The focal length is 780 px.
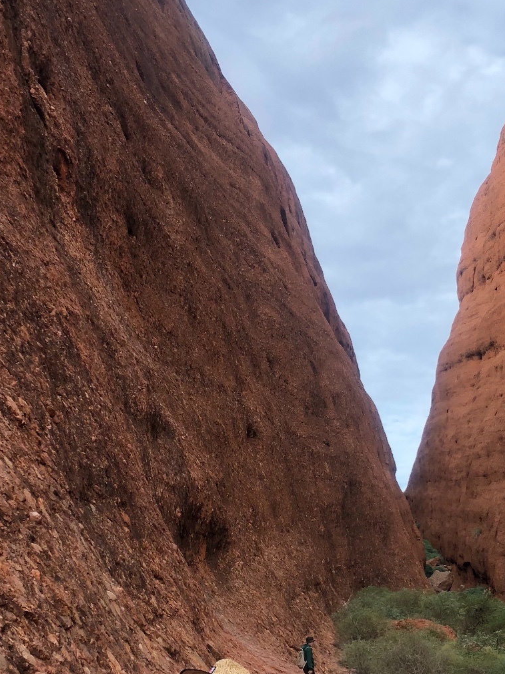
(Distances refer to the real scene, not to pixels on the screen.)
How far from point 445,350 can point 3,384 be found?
3423cm

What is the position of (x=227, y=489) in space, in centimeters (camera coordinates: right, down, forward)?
(-50, 311, 1560)

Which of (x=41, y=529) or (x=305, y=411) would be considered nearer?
(x=41, y=529)

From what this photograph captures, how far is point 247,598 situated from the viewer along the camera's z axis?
48.5ft

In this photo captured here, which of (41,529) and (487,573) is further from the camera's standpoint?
(487,573)

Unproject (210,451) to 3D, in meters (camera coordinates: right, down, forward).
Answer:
(-0.83, 2.29, 15.36)

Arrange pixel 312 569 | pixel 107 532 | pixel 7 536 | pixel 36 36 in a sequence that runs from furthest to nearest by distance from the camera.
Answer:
pixel 312 569 → pixel 36 36 → pixel 107 532 → pixel 7 536

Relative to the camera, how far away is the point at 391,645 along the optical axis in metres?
13.1

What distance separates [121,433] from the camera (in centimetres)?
985

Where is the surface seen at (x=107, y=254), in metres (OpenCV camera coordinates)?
(-2.48, -1.37, 13.68)

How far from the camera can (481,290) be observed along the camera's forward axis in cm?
3660

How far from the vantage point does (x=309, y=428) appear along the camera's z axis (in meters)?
23.3

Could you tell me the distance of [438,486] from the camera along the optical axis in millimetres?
34648

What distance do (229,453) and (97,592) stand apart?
33.3 ft

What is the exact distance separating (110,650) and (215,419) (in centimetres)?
1052

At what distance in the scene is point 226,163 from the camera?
2609cm

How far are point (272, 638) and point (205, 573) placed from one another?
6.28 feet

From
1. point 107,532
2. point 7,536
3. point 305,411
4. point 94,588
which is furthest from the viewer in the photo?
point 305,411

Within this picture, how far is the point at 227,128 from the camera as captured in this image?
28124 mm

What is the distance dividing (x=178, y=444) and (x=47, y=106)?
559 cm

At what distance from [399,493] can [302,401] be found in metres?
9.83

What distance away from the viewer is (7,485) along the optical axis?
18.7 feet

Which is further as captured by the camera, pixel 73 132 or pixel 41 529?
pixel 73 132
